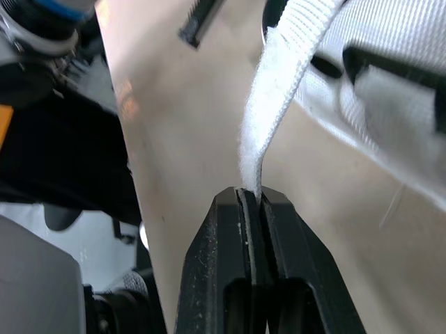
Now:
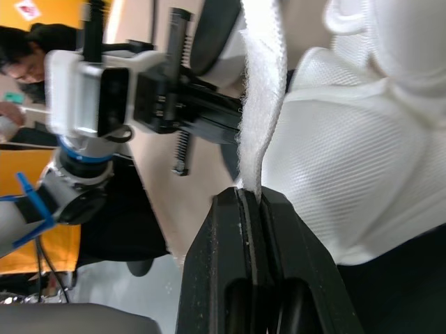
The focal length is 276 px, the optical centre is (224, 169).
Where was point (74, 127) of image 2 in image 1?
out of view
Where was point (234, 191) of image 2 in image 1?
on the gripper
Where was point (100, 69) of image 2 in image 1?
out of view
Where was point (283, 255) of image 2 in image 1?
on the gripper
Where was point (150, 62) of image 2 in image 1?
out of view
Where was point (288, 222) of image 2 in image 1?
on the gripper
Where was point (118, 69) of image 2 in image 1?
out of view
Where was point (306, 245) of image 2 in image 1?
on the gripper
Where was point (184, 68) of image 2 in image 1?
out of view
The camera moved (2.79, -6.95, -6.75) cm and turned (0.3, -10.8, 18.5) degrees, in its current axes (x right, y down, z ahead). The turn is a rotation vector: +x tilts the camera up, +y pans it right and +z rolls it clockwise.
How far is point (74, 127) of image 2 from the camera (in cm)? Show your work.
Same point in image 1: out of view, so can't triangulate
Estimated depth: about 16.0 cm
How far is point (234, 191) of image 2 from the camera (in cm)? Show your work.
Same point in image 1: it moves with the camera, so can't triangulate
Estimated depth: about 8.0 cm
